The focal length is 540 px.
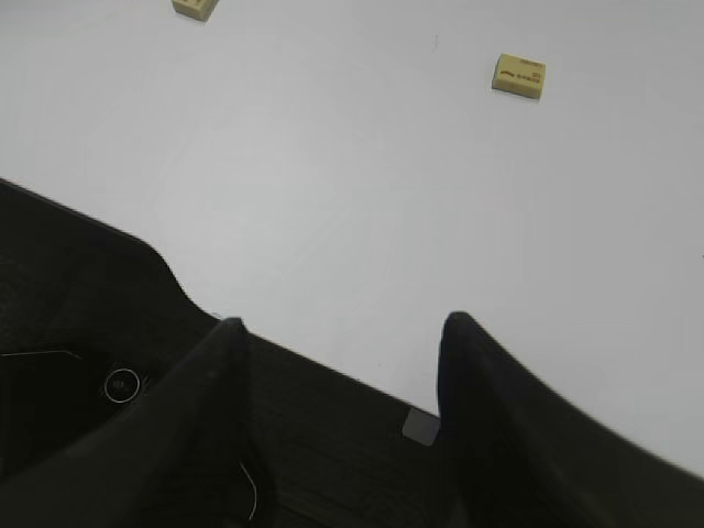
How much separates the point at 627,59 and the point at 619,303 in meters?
0.177

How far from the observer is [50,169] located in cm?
33.2

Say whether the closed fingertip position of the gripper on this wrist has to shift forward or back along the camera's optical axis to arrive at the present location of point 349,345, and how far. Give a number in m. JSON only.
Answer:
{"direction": "forward", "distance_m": 0.189}

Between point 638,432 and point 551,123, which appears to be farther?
point 551,123

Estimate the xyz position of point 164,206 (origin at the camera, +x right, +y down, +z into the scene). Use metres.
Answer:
(-0.115, -0.023, 0.329)

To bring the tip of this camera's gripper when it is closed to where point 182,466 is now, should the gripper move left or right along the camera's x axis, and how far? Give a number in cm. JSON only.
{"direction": "left", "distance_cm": 2.2}

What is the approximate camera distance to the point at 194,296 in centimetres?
31.4

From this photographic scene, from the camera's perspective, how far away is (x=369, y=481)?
945 millimetres

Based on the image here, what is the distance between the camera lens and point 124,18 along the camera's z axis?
367mm

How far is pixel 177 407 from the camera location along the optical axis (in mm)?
82

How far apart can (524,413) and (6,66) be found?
1.292 ft

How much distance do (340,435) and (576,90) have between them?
0.760 meters

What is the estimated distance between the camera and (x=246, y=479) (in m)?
0.839

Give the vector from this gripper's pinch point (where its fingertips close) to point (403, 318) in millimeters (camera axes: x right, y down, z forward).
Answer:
(30, 19, 196)

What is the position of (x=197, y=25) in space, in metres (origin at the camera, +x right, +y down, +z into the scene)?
(-0.107, -0.148, 0.369)

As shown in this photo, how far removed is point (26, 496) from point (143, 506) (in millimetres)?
13

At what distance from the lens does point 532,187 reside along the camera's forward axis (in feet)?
1.141

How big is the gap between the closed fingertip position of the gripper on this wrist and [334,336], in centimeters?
19.3

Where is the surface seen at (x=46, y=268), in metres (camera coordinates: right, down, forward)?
(-0.570, 0.047, 1.009)

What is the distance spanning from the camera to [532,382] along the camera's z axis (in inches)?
3.52

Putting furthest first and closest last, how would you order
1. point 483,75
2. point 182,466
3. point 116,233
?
point 483,75
point 116,233
point 182,466

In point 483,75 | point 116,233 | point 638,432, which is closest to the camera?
point 638,432

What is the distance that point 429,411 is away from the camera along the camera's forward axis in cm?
30.3

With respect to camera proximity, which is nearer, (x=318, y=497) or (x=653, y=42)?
(x=653, y=42)

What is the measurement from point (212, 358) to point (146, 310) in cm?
97.3

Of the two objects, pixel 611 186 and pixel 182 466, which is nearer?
pixel 182 466

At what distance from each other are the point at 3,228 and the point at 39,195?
2.777 ft
